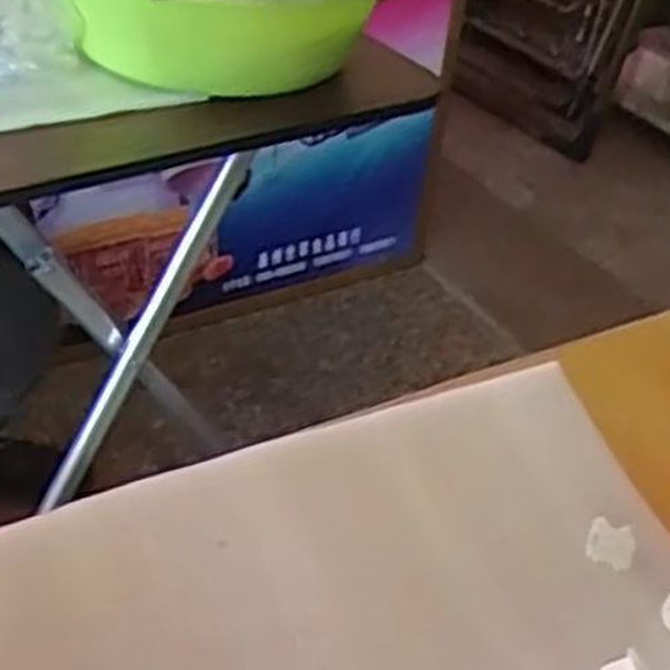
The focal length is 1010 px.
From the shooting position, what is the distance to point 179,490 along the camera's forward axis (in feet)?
1.395

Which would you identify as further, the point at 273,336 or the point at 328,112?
the point at 273,336

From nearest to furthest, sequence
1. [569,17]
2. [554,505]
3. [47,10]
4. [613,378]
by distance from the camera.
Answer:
[554,505] → [613,378] → [47,10] → [569,17]

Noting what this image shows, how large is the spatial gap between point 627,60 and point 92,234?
1.322 meters

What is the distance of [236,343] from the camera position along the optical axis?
1779 millimetres

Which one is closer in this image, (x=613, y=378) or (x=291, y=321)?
(x=613, y=378)

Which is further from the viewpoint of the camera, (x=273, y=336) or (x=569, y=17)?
(x=569, y=17)

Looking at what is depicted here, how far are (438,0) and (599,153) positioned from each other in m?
0.810

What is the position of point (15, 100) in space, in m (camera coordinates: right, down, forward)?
(-0.264, -0.194, 0.829)

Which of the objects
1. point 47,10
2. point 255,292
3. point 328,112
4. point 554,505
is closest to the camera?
point 554,505

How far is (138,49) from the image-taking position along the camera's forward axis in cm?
83.6

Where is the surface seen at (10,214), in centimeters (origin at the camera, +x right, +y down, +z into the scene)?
(-27.7, -10.2, 85.6)

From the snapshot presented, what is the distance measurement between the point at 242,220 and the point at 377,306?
36.1 cm

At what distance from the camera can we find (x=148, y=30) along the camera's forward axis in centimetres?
81.1

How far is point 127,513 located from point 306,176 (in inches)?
49.77

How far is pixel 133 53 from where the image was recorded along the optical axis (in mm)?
839

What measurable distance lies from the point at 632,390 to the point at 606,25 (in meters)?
1.747

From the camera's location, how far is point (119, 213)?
151.2 cm

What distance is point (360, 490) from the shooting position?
444mm

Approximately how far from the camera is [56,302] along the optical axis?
940 mm

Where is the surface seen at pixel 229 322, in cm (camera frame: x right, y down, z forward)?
(-18.5, -2.2, 177.6)

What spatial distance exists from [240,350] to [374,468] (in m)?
1.342

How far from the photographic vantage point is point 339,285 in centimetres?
185.8
